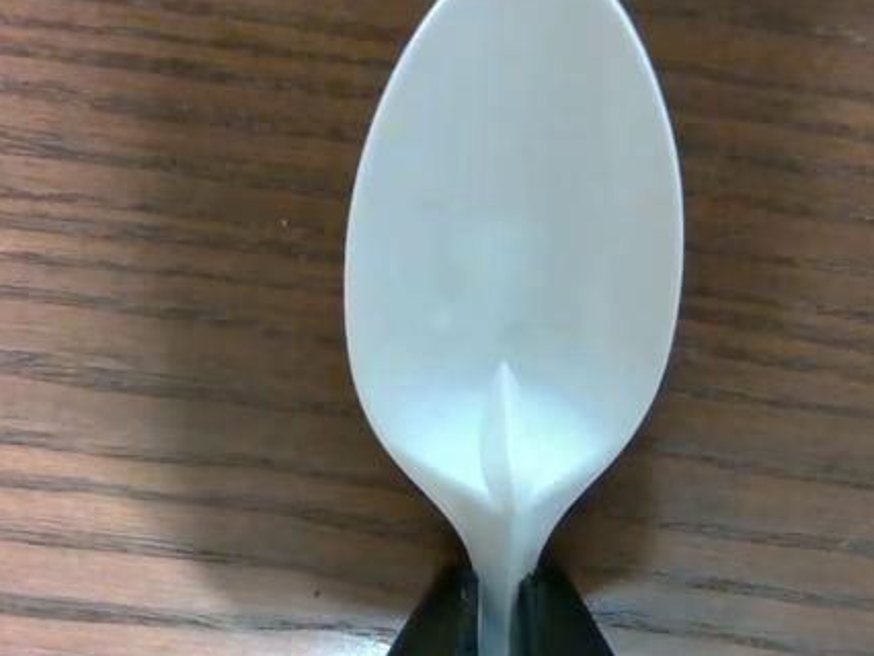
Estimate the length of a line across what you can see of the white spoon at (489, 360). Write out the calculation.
Physical span ≈ 3.9 cm
Edges: (351, 360), (665, 360)
Span in pixels = 665 - 351 = 314 px
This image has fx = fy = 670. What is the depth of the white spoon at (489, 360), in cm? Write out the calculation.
Depth = focal length * physical span / span in pixels = 670 * 3.9 / 314 = 8.3 cm
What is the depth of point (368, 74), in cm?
7.9
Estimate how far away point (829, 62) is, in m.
0.079
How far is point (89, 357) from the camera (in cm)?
8.9
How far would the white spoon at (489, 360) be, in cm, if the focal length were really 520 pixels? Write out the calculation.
Depth = focal length * physical span / span in pixels = 520 * 3.9 / 314 = 6.5 cm
